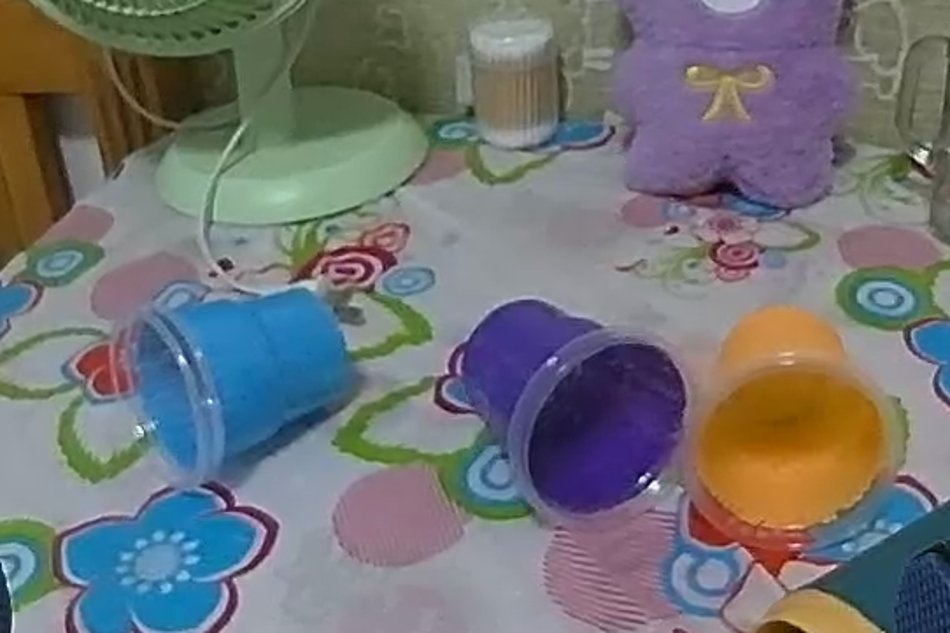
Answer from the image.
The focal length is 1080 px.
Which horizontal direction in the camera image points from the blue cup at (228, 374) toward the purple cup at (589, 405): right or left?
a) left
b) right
b) right
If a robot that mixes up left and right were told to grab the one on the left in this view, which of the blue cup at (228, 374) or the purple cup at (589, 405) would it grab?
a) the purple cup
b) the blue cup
a) the purple cup
